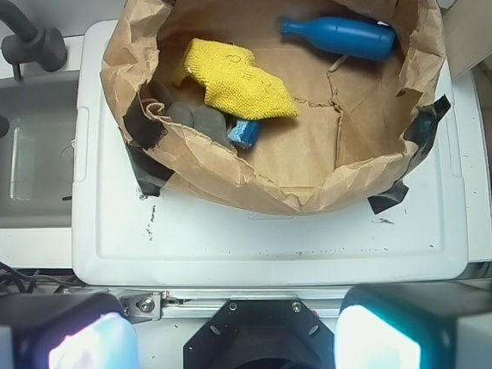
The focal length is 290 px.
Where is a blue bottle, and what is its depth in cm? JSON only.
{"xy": [345, 36], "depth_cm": 26.7}
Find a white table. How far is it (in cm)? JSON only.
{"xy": [263, 245], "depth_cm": 28.7}
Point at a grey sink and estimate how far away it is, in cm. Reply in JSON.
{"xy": [14, 155], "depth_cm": 37.9}
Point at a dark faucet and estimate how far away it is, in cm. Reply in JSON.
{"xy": [14, 44], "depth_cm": 28.9}
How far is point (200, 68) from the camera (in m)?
0.238
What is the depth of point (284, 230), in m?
0.287
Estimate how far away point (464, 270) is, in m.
0.278
